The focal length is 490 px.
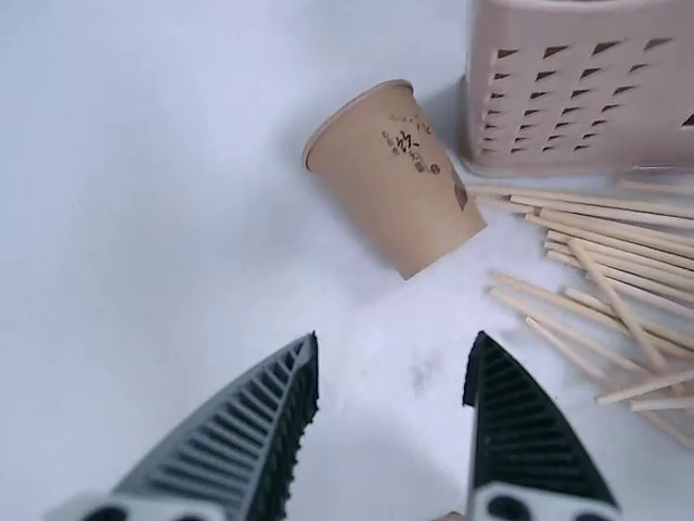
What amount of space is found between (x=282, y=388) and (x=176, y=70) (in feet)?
0.983

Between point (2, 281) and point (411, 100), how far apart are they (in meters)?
0.302

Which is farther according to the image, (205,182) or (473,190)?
(205,182)

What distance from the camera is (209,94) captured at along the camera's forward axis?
330mm

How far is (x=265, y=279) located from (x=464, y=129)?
0.148 m

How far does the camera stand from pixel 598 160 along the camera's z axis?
9.98 inches

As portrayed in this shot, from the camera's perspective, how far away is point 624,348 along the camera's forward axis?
10.10 inches

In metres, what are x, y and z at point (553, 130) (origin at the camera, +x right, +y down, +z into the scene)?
(0.090, -0.057, 0.215)

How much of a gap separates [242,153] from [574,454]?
277 mm

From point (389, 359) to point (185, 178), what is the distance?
177 mm

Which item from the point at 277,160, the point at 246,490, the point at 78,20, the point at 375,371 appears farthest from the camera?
the point at 78,20

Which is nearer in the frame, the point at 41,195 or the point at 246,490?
the point at 246,490

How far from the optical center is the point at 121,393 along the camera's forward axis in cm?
31.0

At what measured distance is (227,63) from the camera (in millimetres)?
332

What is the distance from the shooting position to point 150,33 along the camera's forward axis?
0.348 metres

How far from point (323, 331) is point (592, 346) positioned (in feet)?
0.480

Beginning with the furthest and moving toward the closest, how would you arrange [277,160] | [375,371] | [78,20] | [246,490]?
[78,20] > [277,160] > [375,371] > [246,490]

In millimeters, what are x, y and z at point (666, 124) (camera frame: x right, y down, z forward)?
(133, -57, 204)

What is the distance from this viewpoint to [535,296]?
0.270m

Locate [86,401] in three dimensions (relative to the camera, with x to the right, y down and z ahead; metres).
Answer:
(-0.167, 0.089, 0.314)

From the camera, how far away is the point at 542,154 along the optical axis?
0.820ft

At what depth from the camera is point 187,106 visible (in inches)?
13.09

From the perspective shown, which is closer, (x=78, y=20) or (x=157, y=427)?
(x=157, y=427)
